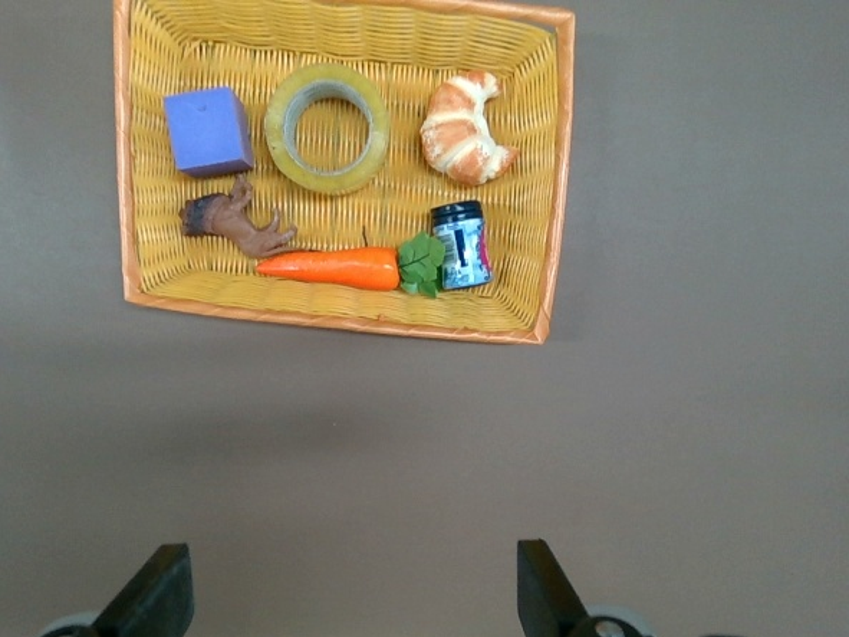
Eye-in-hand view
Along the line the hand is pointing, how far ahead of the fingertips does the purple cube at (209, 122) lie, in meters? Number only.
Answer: 0.347
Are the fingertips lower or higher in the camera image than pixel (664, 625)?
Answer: higher
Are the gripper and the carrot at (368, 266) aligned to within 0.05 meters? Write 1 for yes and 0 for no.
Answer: 0
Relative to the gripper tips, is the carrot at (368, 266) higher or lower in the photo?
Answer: higher
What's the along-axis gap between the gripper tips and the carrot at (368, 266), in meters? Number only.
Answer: 0.381
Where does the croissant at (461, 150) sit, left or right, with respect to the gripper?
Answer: right
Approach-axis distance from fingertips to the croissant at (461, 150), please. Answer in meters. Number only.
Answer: 0.369
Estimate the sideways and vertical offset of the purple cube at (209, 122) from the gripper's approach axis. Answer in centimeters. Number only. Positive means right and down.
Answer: [-14.6, -21.7]
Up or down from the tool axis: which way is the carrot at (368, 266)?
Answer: up
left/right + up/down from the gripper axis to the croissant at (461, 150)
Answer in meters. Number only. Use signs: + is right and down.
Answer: [0.077, -0.199]
